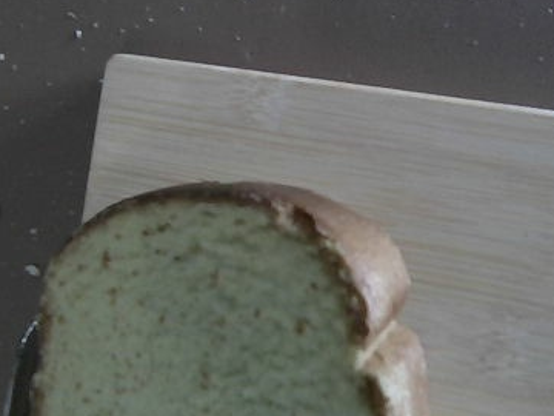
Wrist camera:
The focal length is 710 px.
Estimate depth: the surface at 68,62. 24.0 cm
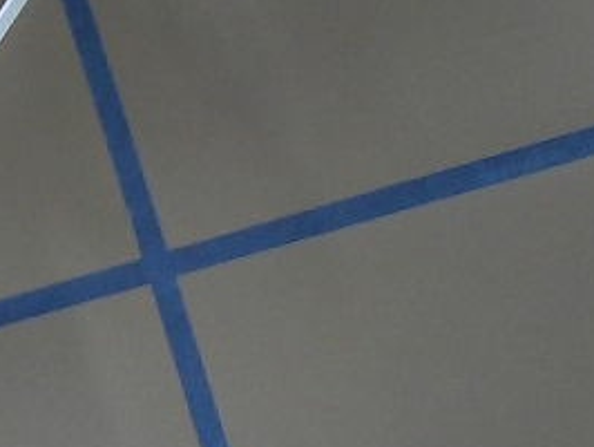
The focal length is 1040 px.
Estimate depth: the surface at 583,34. 35.8 cm
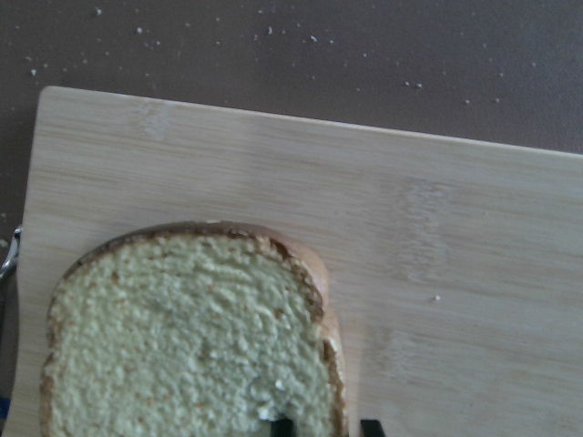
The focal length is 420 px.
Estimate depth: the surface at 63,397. 15.1 cm
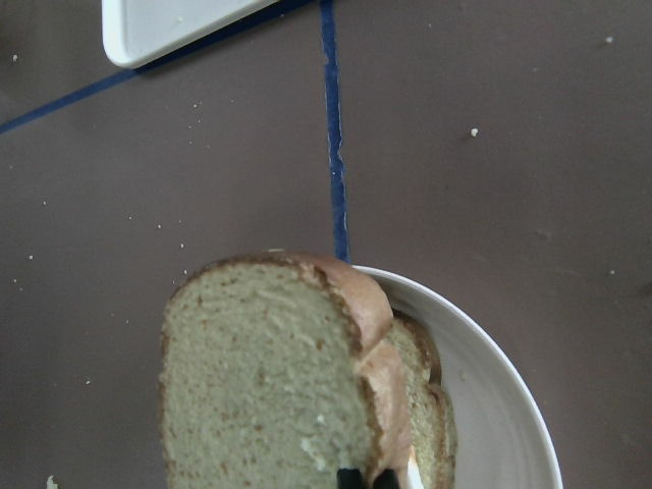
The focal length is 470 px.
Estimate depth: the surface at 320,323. 14.2 cm
